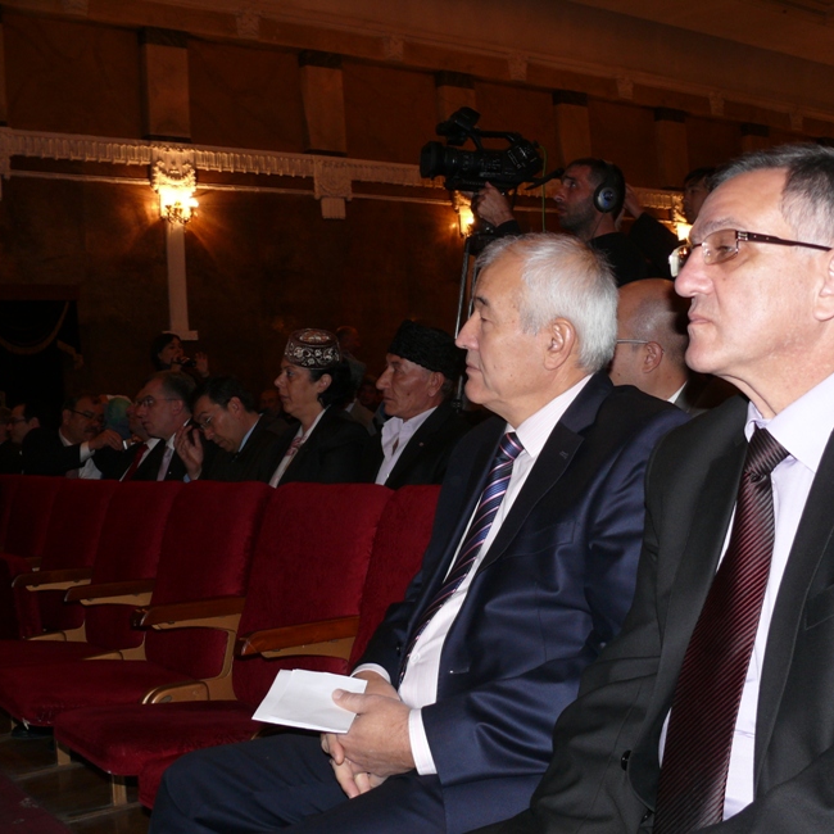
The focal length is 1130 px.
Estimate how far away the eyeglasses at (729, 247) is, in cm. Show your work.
Edge pixels: (670, 274), (829, 246)
True span ≈ 16.1 cm
Apparent span = sqrt((829 - 670)^2 + (274 - 246)^2) = 161 px
Depth = focal length * true span / apparent span = 1130 * 16.1 / 161 = 113.0 cm
